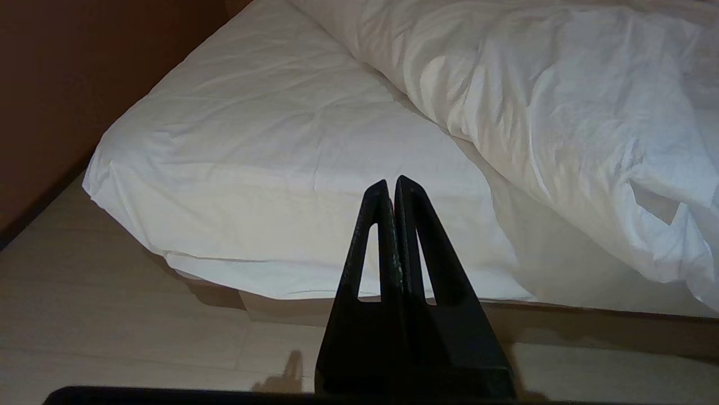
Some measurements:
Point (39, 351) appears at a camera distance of 35.8 inches.
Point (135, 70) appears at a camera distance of 63.5 inches.
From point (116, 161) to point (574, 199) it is 26.0 inches.
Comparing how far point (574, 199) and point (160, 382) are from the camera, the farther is point (160, 382).
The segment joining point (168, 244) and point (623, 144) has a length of 27.8 inches.
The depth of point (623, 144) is 14.0 inches.
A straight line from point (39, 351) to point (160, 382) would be 13.7 inches long.
